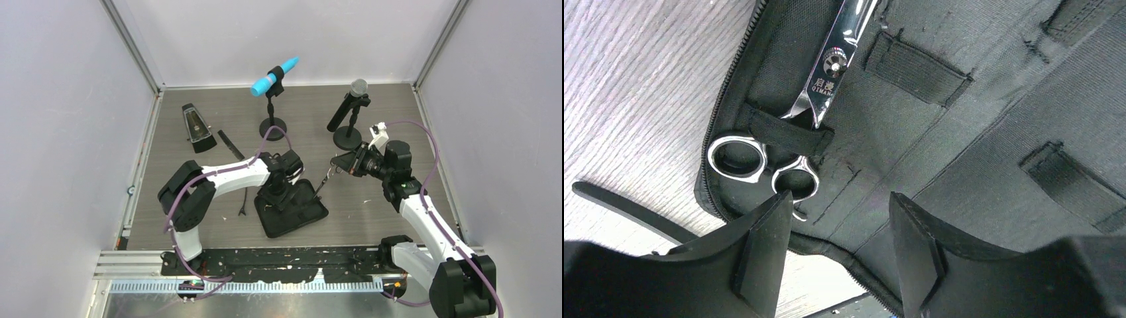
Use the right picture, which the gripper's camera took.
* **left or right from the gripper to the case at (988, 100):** Right.
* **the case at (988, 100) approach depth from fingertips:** 1.6 cm.
